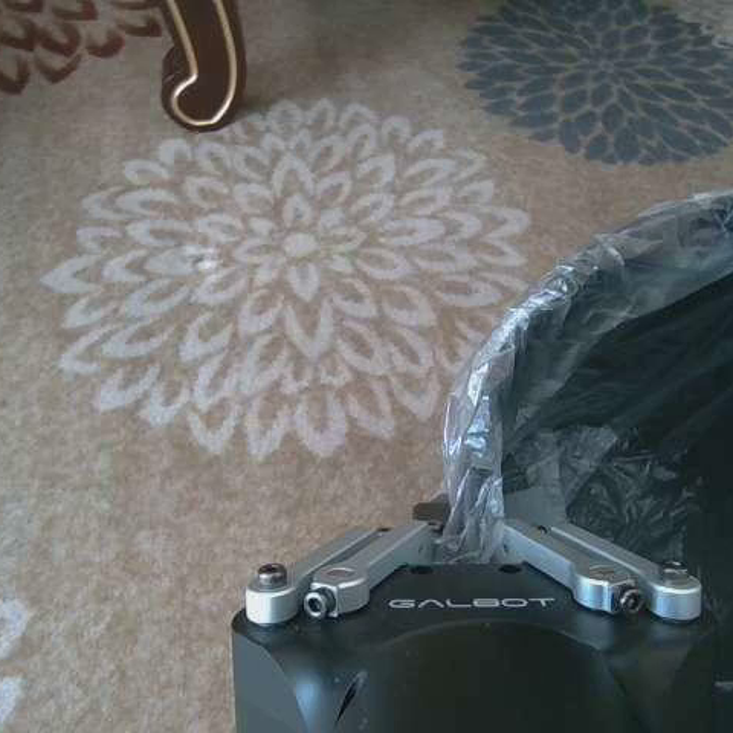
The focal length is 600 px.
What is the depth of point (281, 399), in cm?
49.3
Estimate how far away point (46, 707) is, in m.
0.372
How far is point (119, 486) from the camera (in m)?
0.448
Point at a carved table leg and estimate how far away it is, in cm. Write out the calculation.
Position in the image: (202, 84)
Opposite edges: (164, 65), (245, 65)
Apparent size = 245 - 164 = 81 px
True size ≈ 8.7 cm
Depth = focal length * true size / apparent size = 600 * 8.7 / 81 = 64.4 cm
